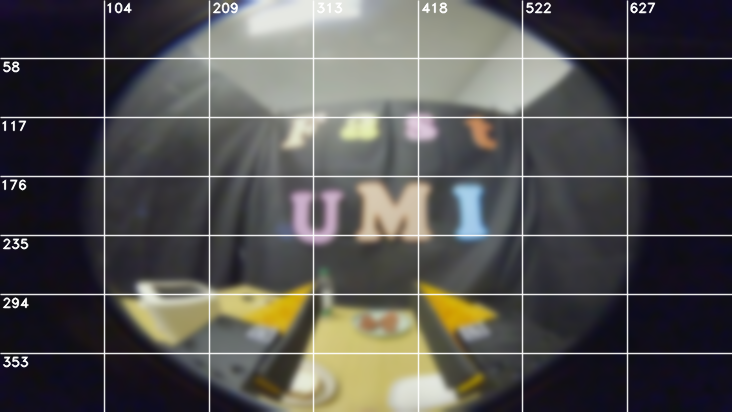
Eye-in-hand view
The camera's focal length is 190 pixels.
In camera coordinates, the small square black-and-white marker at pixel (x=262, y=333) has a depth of 6.0cm.
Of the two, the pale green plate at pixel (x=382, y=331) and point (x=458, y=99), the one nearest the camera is the pale green plate at pixel (x=382, y=331).
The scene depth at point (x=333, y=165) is 104.3cm.
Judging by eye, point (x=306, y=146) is 111.0cm from the camera.
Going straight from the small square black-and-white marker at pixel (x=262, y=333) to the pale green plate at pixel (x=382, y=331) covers 61.1cm.
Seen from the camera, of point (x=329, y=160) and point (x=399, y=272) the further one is point (x=329, y=160).
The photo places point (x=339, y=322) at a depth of 59.9cm.
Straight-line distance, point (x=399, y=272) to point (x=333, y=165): 75.9cm.
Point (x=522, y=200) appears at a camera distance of 79.4cm.
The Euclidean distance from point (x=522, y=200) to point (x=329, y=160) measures 115.8cm.
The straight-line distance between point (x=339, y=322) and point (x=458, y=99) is 320.5cm.
